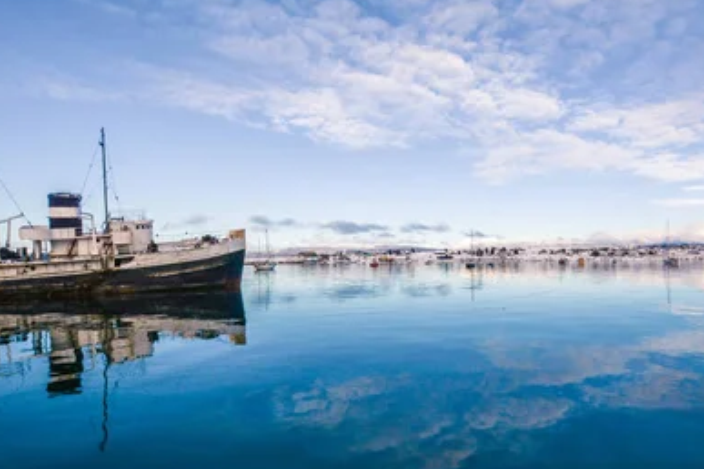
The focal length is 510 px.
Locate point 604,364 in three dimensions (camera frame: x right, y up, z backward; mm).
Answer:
(8227, -4247, -15790)

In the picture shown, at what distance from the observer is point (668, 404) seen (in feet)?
38.0

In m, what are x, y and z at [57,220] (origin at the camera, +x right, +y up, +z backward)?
(-27.15, 1.11, -51.21)

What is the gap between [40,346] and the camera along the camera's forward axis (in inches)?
949

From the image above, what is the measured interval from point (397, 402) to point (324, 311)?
71.4 ft

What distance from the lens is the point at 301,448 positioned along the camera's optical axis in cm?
1015

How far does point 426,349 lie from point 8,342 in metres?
19.5

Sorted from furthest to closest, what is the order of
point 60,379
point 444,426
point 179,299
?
point 179,299, point 60,379, point 444,426

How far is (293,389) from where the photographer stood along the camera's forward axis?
575 inches

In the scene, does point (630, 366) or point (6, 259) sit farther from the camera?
point (6, 259)

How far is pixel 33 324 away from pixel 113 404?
70.8 feet

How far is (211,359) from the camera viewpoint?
19857 millimetres

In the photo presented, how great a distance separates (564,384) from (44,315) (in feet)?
115

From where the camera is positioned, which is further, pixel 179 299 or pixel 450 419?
pixel 179 299

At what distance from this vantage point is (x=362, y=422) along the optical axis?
37.3 ft

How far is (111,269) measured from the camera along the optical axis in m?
47.2

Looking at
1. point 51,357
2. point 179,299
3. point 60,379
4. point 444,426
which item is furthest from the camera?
point 179,299

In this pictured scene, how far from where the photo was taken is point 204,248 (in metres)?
49.9

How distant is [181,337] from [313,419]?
15.3 metres

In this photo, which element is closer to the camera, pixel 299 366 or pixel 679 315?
pixel 299 366

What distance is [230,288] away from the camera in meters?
54.2

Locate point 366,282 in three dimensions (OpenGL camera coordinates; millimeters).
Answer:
(2160, -6396, -66475)

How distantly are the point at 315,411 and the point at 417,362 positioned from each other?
5738 millimetres
